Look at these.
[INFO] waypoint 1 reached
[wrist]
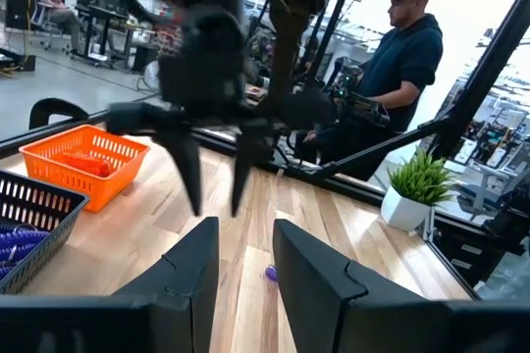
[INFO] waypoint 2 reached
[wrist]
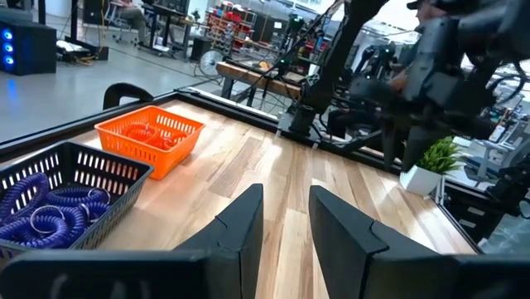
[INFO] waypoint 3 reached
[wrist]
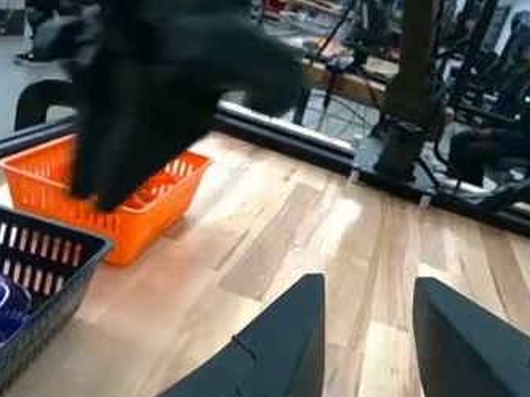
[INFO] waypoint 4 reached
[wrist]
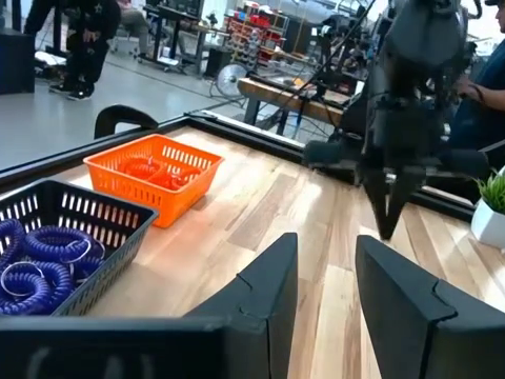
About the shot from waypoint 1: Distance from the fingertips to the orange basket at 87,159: 16.4 inches.
